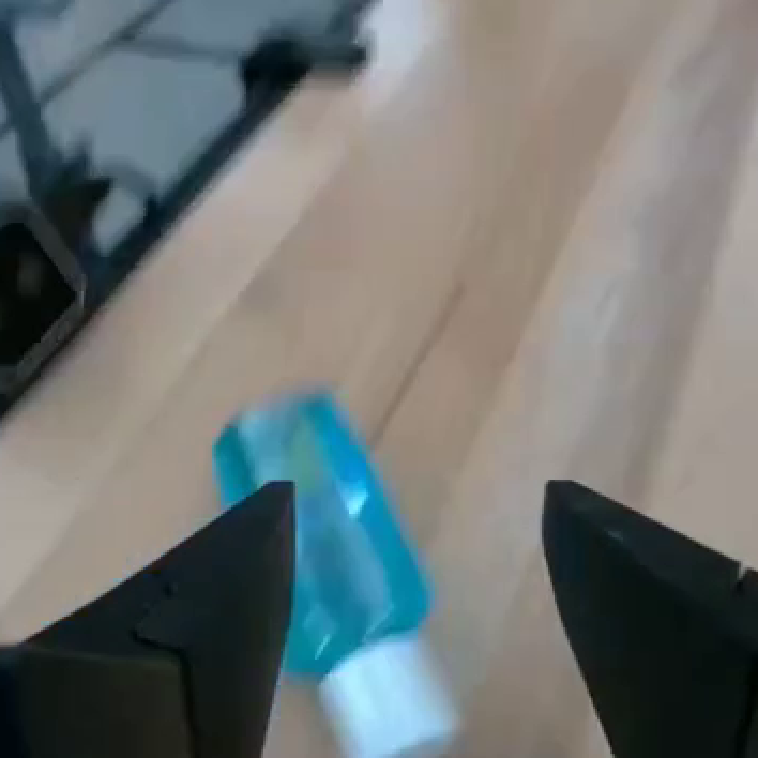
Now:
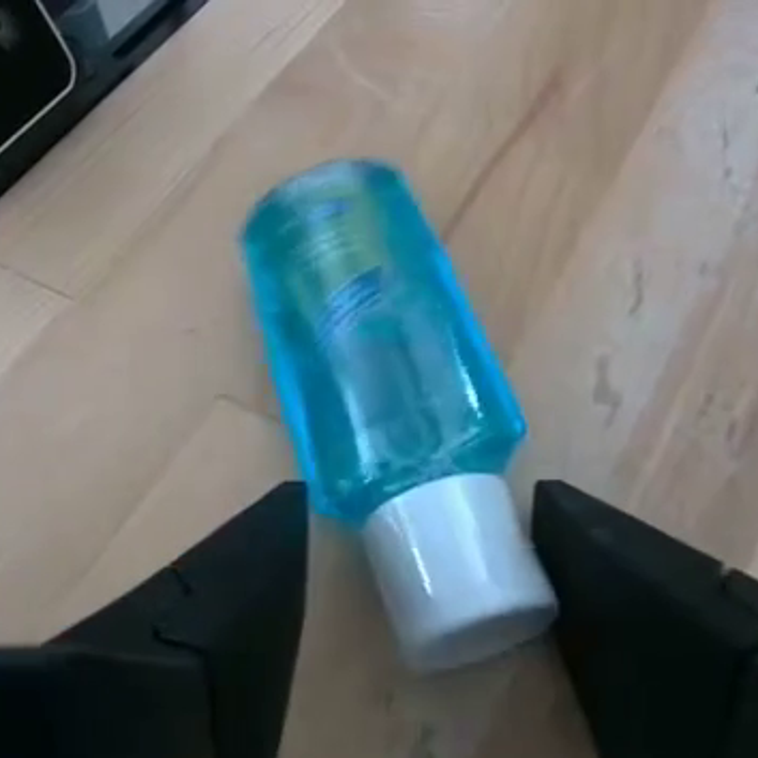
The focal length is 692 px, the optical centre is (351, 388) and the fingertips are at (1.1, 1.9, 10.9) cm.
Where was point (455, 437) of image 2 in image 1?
[379, 616]
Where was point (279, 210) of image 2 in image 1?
[238, 438]
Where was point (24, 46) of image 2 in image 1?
[44, 287]
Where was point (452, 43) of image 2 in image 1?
[380, 264]
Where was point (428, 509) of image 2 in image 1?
[364, 668]
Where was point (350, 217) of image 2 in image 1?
[289, 450]
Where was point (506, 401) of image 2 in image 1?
[421, 574]
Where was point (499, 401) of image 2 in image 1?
[417, 575]
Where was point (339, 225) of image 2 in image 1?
[281, 456]
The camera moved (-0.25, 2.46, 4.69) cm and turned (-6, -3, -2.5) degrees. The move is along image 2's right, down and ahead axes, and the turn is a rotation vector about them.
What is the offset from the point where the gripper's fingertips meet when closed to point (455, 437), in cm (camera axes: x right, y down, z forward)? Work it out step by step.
Same point in image 1: (379, 616)
Lens distortion: small
Corrected for the turn = (379, 616) rotated by (6, 3, 2.5) degrees = (406, 540)
Parallax in y = 540 - 437 = 103 px
Pixels from centre = 540 - 388 = 152 px
Depth = (focal length * move down - pixels from centre * move ahead) / parallax = (692 * 2.46 - 152 * 4.69) / 103 = (1702.32 - 712.88) / 103 = 989.44 / 103 = 9.6 cm
Right of the camera = (x - centre x) * depth / focal length = (455 - 351) * 9.6 / 692 = 1.4 cm
Down from the camera = (y - centre y) * depth / focal length = (437 - 388) * 9.6 / 692 = 0.7 cm
Offset = (right, down, depth) - fingertips = (1.4, 0.7, 9.6) - (1.1, 1.9, 10.9) = (0.3, -1.2, -1.3) cm
Between the fingers? maybe
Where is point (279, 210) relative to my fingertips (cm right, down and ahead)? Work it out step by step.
Same point in image 1: (238, 438)
Lens distortion: small
Corrected for the turn = (238, 438) rotated by (6, 3, 2.5) degrees = (275, 361)
Parallax in y = 361 - 210 = 151 px
Pixels from centre = 361 - 388 = -27 px
Depth = (focal length * move down - pixels from centre * move ahead) / parallax = (692 * 2.46 - (-27) * 4.69) / 151 = (1702.32 - (-126.63)) / 151 = 1828.95 / 151 = 12.1 cm
Right of the camera = (x - centre x) * depth / focal length = (279 - 351) * 12.1 / 692 = -1.3 cm
Down from the camera = (y - centre y) * depth / focal length = (210 - 388) * 12.1 / 692 = -3.1 cm
Offset = (right, down, depth) - fingertips = (-1.3, -3.1, 12.1) - (1.1, 1.9, 10.9) = (-2.4, -5.0, 1.2) cm
Between the fingers? no
